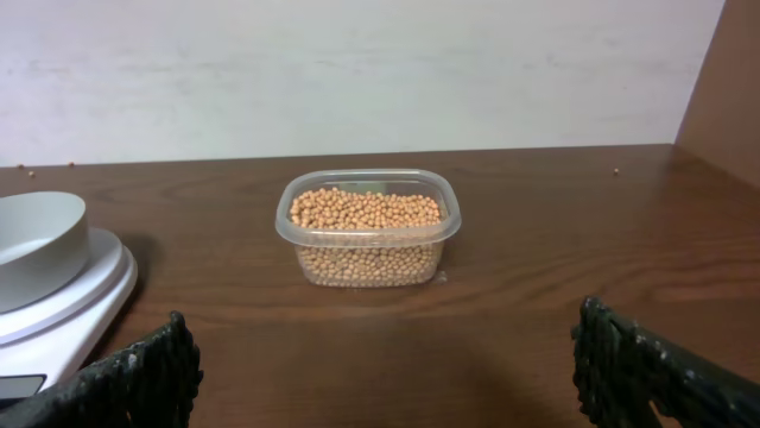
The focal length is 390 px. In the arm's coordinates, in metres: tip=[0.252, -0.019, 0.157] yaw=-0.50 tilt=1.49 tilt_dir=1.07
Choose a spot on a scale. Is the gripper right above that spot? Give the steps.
Scale: pixel (71, 296)
Spot straight below the gripper: below the picture
Gap right in the picture ≈ -0.237 m
Gap up in the picture ≈ 0.158 m
Picture right, in the arm's axes = (cos(yaw), sin(yaw)) = (cos(-0.50), sin(-0.50)) = (0.878, -0.479)
Picture up, in the arm's axes = (-sin(yaw), cos(yaw)) = (0.479, 0.878)
Move = gap right * picture right + gap up * picture up = -0.237 * (0.878, -0.479) + 0.158 * (0.479, 0.878) = (-0.132, 0.252) m
New position = tip + move = (0.252, -0.019) + (-0.132, 0.252) = (0.120, 0.233) m
Distance to move = sqrt((-0.132)^2 + 0.252^2) = 0.284 m
Lined up (within 0.02 m)? 0.284 >= 0.02, so no
